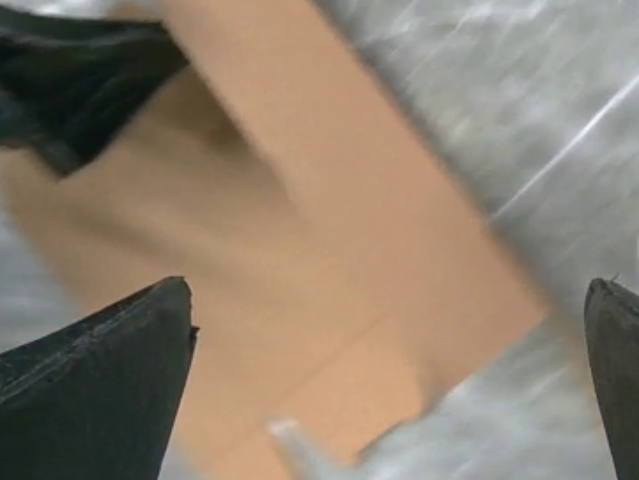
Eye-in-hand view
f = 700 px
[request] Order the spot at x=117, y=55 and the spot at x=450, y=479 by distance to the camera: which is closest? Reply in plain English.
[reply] In the comparison between the spot at x=117, y=55 and the spot at x=450, y=479, the closer to the camera is the spot at x=117, y=55.
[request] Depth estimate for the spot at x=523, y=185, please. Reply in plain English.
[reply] The camera sees the spot at x=523, y=185 at a depth of 32 cm.
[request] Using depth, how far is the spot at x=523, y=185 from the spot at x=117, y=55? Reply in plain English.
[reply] The segment joining the spot at x=523, y=185 and the spot at x=117, y=55 has a length of 19 cm.
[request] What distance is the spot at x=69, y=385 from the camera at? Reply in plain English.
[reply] The depth of the spot at x=69, y=385 is 10 cm.
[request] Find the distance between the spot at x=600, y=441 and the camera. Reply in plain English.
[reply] The estimated depth of the spot at x=600, y=441 from the camera is 31 cm.
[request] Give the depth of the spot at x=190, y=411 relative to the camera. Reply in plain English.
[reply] The camera is separated from the spot at x=190, y=411 by 38 cm.
